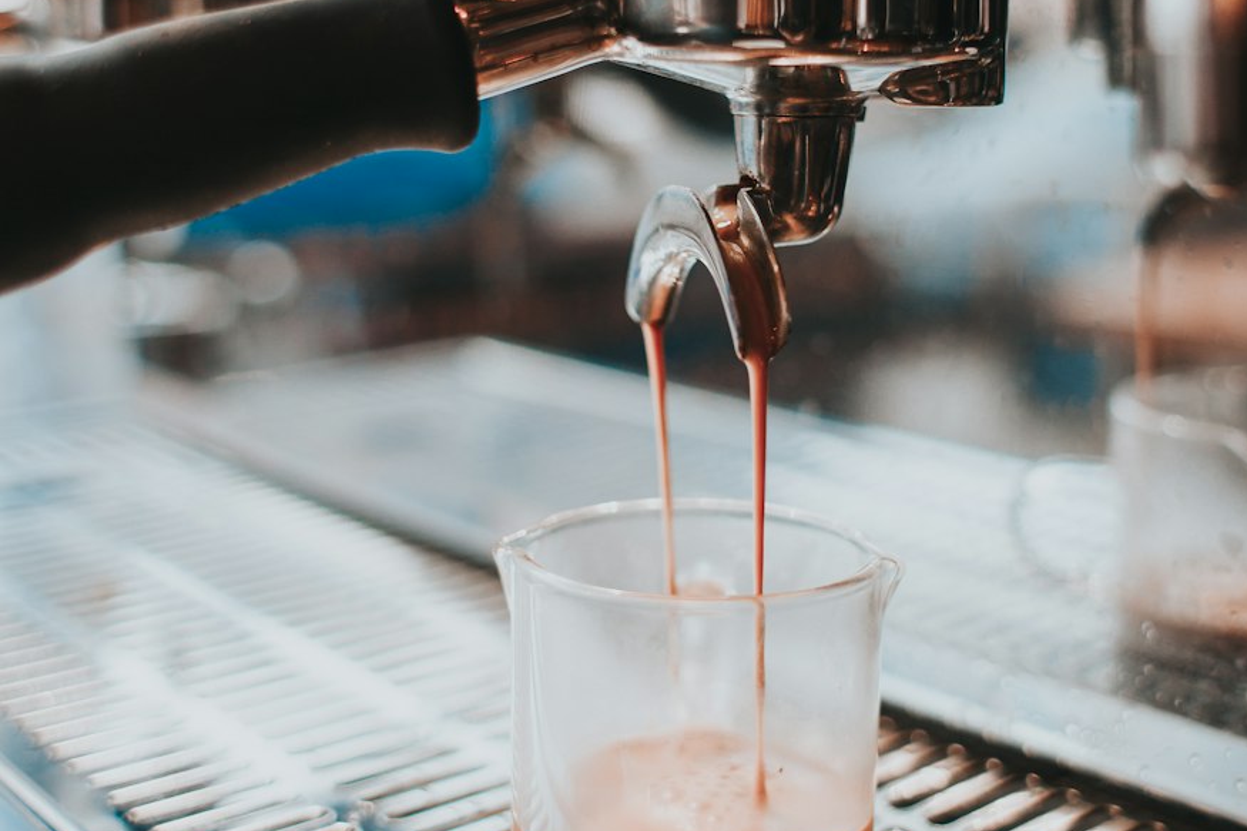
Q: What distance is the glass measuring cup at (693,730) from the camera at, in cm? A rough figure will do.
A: 48 cm.
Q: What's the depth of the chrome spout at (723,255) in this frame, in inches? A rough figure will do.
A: 17 in.
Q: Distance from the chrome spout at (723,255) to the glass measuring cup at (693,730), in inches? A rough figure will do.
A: 4 in.
